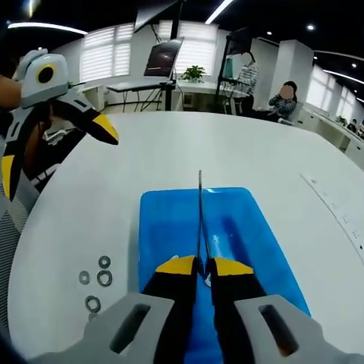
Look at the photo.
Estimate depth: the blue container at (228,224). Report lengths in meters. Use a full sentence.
The blue container at (228,224) is at a depth of 0.196 m.
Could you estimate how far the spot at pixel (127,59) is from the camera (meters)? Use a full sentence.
The z-distance from the camera to the spot at pixel (127,59) is 3.122 m.
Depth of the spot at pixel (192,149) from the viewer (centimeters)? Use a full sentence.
Seen from the camera, the spot at pixel (192,149) lies at a depth of 36.4 cm.
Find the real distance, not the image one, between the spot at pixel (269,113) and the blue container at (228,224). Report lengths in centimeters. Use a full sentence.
The straight-line distance between the spot at pixel (269,113) and the blue container at (228,224) is 214.3 cm.
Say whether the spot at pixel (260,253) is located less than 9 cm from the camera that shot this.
nope
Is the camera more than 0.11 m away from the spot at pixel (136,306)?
nope
